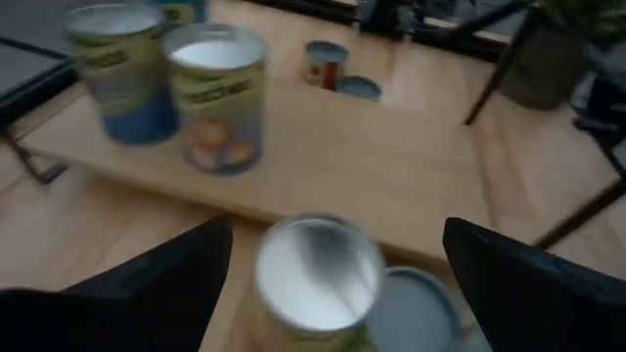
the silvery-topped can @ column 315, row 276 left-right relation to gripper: left
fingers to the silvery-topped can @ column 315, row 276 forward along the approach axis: 4.4 cm
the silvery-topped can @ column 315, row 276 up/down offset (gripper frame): down 5.1 cm
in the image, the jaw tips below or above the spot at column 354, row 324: above
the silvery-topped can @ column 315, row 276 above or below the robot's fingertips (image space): below
